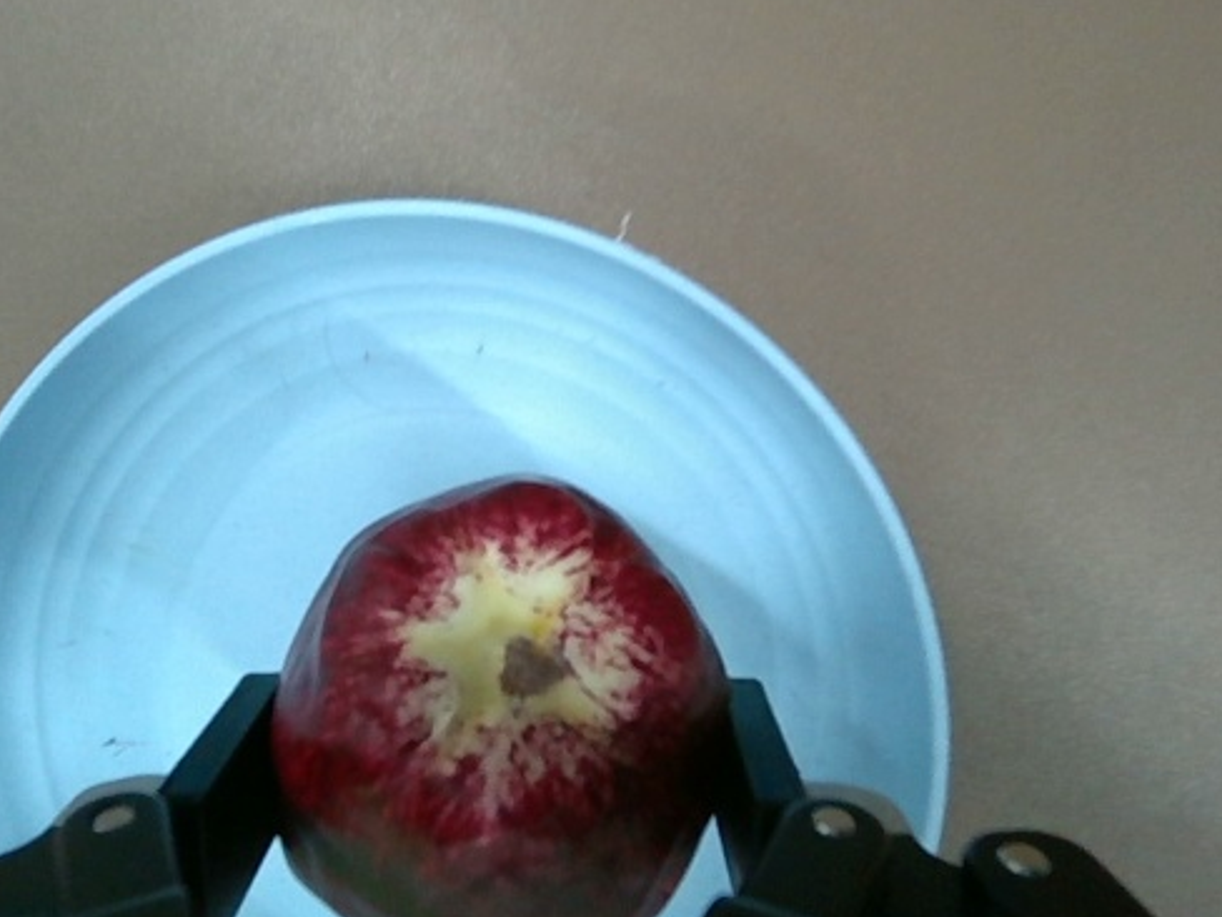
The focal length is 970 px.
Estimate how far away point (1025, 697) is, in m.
0.203
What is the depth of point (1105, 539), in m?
0.201
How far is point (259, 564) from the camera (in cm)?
20.5
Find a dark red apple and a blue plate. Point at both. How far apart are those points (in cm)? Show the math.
Dark red apple: pixel (499, 702), depth ≈ 11.4 cm
Blue plate: pixel (329, 364), depth ≈ 19.9 cm
Gap in the image plane ≈ 5.8 cm
Depth gap = 19.9 - 11.4 = 8.5 cm
Straight-line distance = sqrt(gap in the image plane^2 + depth gap^2) = sqrt(5.8^2 + 8.5^2) = 10.3 cm
